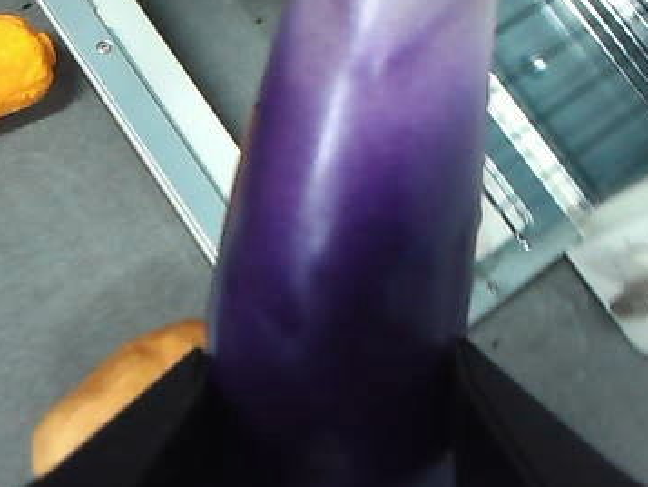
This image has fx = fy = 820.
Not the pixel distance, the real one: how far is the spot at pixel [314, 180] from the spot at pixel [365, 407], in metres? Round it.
Estimated: 0.03 metres.
